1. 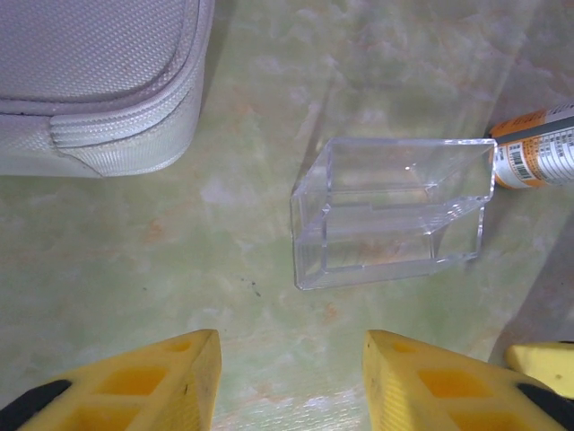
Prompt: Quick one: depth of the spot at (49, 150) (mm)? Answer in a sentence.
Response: From the lens, the spot at (49, 150) is about 119 millimetres away.

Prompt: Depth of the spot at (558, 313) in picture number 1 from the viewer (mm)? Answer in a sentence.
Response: From the lens, the spot at (558, 313) in picture number 1 is about 288 millimetres away.

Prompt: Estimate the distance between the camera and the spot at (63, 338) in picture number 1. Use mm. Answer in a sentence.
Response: The range from the camera to the spot at (63, 338) in picture number 1 is 189 millimetres.

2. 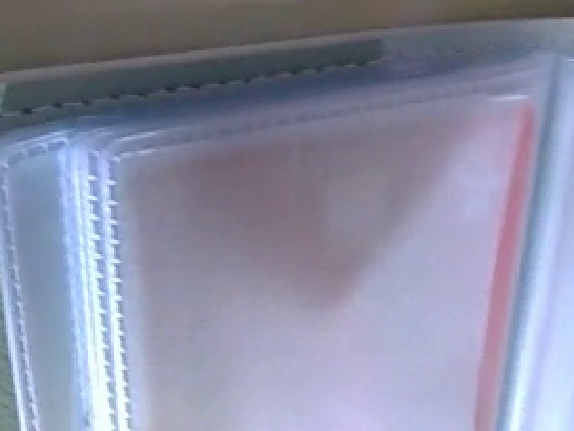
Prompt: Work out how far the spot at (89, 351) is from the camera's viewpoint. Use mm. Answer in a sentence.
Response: The camera is separated from the spot at (89, 351) by 87 millimetres.

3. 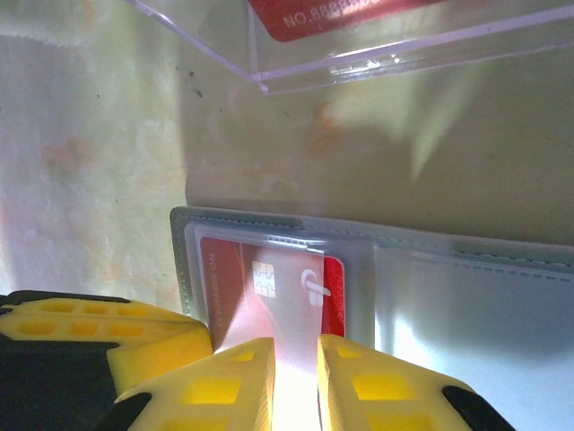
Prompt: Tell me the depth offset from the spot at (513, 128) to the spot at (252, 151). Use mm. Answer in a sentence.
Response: Along the optical axis, the spot at (252, 151) is offset behind the spot at (513, 128) by 41 millimetres.

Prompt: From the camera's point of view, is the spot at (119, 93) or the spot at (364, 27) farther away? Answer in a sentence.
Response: When the spot at (364, 27) and the spot at (119, 93) are compared by camera distance, the farther is the spot at (119, 93).

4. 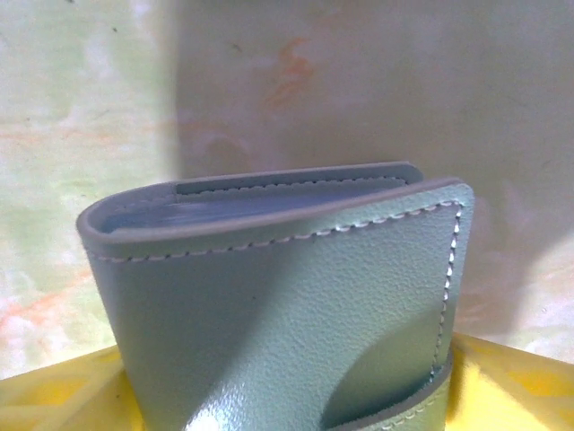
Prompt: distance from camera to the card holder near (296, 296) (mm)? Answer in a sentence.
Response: The camera sees the card holder near (296, 296) at a depth of 55 millimetres.

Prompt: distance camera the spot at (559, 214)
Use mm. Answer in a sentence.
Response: In this image, the depth of the spot at (559, 214) is roughly 89 millimetres.

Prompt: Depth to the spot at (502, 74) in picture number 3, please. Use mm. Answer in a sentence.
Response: The spot at (502, 74) in picture number 3 has a depth from the camera of 69 millimetres.

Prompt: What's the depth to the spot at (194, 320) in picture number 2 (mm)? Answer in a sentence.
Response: Along the camera's viewing axis, the spot at (194, 320) in picture number 2 is 90 millimetres out.

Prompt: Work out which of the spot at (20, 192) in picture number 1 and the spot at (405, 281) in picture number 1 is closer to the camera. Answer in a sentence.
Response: Weighing the spot at (20, 192) in picture number 1 against the spot at (405, 281) in picture number 1 for camera distance, the nearer is the spot at (20, 192) in picture number 1.

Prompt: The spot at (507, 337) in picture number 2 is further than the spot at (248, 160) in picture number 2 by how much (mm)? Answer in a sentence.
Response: The spot at (507, 337) in picture number 2 sits deeper in the scene than the spot at (248, 160) in picture number 2, by 32 millimetres.

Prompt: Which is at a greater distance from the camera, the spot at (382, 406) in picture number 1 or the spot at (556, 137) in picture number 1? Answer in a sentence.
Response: In terms of distance to the camera, between the spot at (382, 406) in picture number 1 and the spot at (556, 137) in picture number 1 the larger belongs to the spot at (556, 137) in picture number 1.

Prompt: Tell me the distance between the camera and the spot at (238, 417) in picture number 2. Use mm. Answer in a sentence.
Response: In camera coordinates, the spot at (238, 417) in picture number 2 has a depth of 98 millimetres.

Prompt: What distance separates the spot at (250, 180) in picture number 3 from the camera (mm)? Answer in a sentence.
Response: The spot at (250, 180) in picture number 3 lies at roughly 115 millimetres from the camera.

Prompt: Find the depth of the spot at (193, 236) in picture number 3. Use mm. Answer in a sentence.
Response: The spot at (193, 236) in picture number 3 sits 122 millimetres from the camera.

